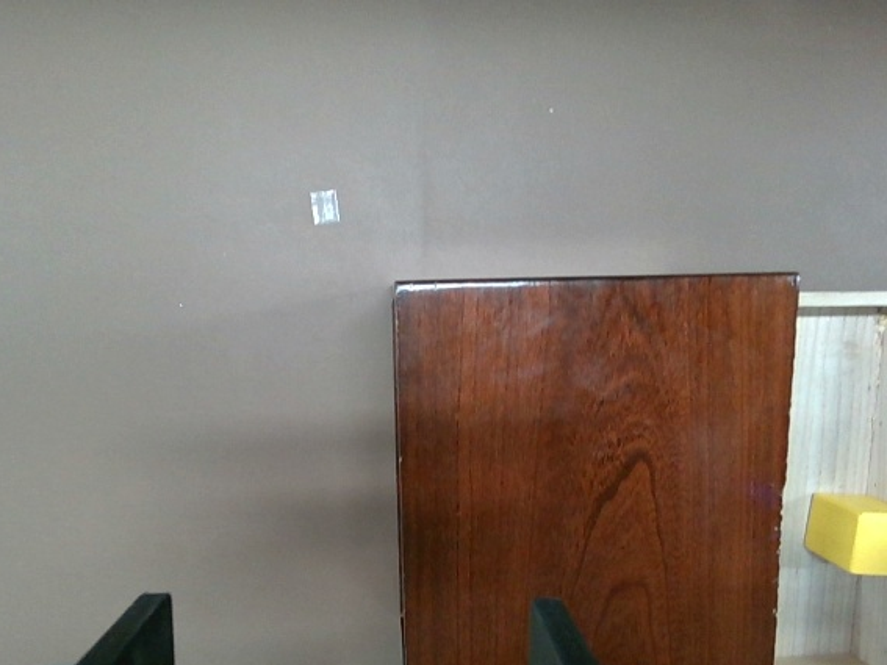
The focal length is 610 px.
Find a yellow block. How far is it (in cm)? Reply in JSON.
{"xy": [847, 524], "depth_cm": 46.6}
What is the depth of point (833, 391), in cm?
48.7
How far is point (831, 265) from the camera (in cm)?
58.7
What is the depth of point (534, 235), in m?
0.577
